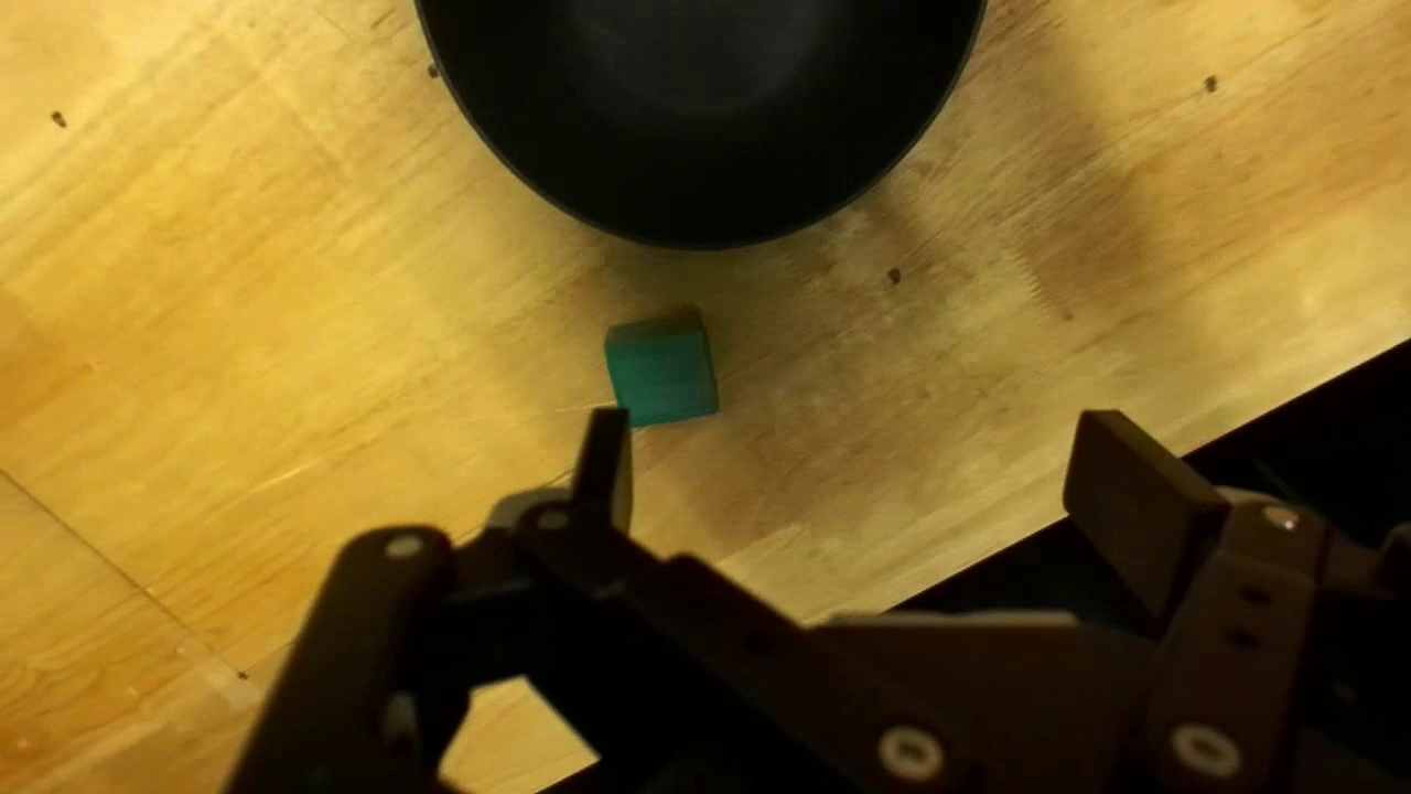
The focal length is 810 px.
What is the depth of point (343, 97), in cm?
32.8
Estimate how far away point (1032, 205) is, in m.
0.341
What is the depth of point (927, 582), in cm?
40.5
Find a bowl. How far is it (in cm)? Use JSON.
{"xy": [706, 132], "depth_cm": 31.5}
